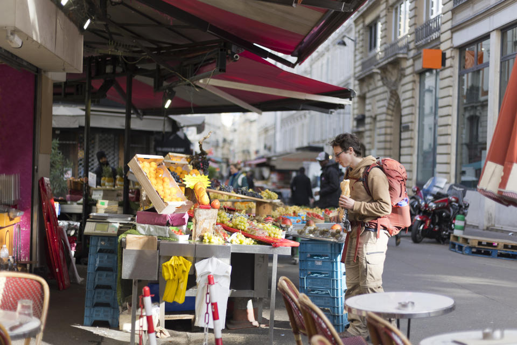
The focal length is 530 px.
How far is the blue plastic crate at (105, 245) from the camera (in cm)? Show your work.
Opposite edges: (89, 244), (118, 244)
Actual span ≈ 32.4 cm
Span in the image = 118 - 89 = 29 px
Distance = focal length * actual span / span in the image = 530 * 32.4 / 29 = 592.1 cm
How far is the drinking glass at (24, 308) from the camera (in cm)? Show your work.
Opposite edges: (24, 299), (24, 315)
Actual span ≈ 9.4 cm
Span in the image = 315 - 299 = 16 px
Distance = focal length * actual span / span in the image = 530 * 9.4 / 16 = 311.4 cm
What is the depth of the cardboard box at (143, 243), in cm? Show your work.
Opposite edges: (125, 241), (157, 243)
Actual span ≈ 30.9 cm
Span in the image = sqrt((157 - 125)^2 + (243 - 241)^2) = 32 px
Distance = focal length * actual span / span in the image = 530 * 30.9 / 32 = 511.8 cm
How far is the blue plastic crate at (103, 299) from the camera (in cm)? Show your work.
Opposite edges: (85, 297), (117, 298)
Actual span ≈ 35.4 cm
Span in the image = sqrt((117 - 85)^2 + (298 - 297)^2) = 32 px
Distance = focal length * actual span / span in the image = 530 * 35.4 / 32 = 586.3 cm
